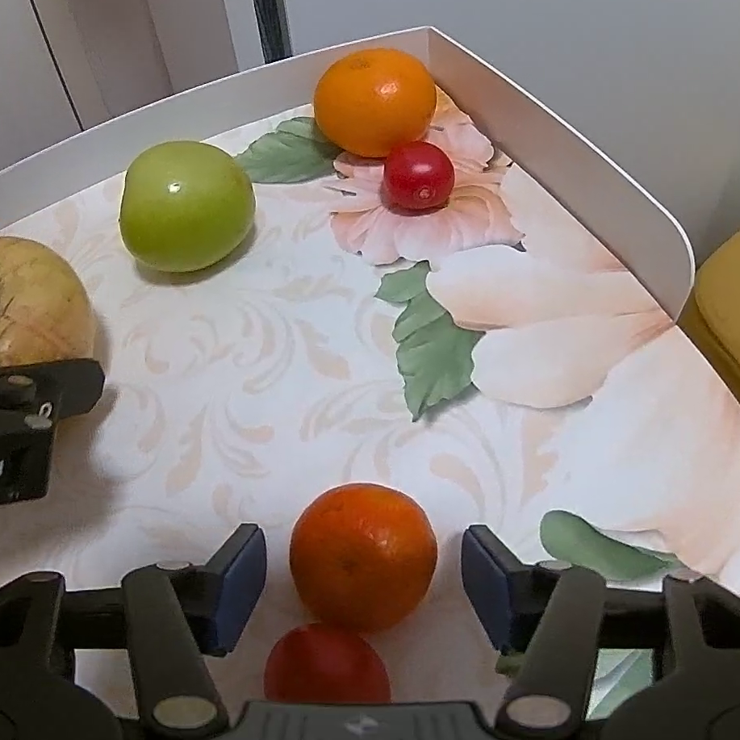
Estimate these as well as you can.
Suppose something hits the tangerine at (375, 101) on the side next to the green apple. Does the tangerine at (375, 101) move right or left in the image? right
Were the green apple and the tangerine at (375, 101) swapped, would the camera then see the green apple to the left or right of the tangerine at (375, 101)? right
